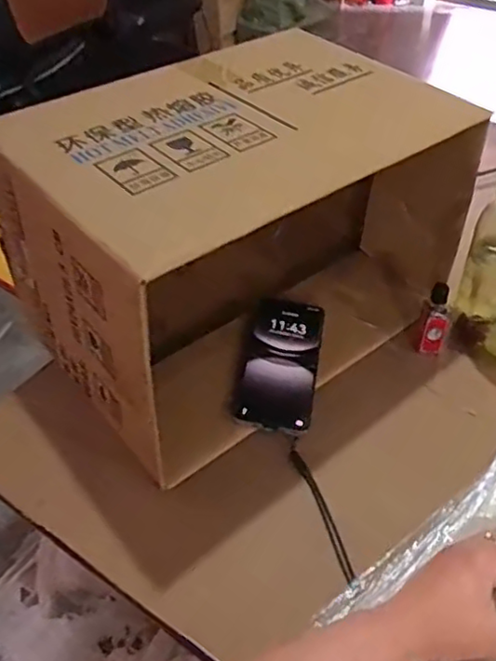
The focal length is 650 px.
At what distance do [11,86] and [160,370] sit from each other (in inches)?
65.15

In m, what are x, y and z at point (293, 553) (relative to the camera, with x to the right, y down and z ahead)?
(0.041, 0.201, 0.588)

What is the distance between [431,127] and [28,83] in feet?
5.64

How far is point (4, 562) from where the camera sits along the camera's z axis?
1206mm

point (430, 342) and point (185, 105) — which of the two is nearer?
point (185, 105)

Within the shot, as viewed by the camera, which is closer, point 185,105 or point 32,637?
point 185,105

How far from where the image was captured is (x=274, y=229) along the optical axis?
643mm

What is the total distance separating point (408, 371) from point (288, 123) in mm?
288

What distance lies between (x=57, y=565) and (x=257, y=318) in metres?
0.78

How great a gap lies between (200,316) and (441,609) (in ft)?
1.15

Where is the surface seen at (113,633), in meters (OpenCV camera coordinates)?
(-0.223, 0.502, 1.100)

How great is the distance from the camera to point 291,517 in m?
0.58

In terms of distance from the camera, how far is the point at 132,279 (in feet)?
1.38

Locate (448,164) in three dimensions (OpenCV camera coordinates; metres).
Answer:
(0.214, -0.178, 0.674)

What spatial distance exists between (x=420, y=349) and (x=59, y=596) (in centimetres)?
79.0

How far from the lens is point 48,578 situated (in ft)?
3.97

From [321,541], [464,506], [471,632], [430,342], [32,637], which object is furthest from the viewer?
[32,637]

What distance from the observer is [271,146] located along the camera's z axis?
1.805 feet

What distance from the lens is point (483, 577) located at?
1.481 ft

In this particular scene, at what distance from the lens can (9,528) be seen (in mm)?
1331

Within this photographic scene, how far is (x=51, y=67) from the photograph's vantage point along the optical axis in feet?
6.89

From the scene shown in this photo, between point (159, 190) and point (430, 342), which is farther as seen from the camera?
point (430, 342)

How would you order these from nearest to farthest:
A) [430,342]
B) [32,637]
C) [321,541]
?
[321,541]
[430,342]
[32,637]
